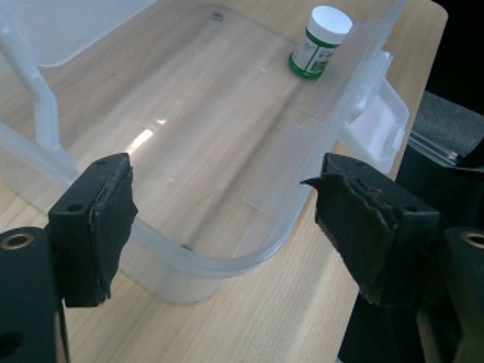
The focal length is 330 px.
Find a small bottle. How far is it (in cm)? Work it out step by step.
Location: (328, 24)
Opposite edges: (304, 33), (334, 51)
Size in the image = √((334 − 304)² + (51 − 33)²) = 35 px
True size ≈ 3.3 cm
Distance = focal length × true size / size in the image = 330 × 3.3 / 35 = 31.1 cm
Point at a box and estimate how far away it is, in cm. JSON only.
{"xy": [168, 86], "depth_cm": 29.9}
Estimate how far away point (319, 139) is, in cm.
17.2
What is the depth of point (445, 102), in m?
1.386
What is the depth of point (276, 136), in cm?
29.2
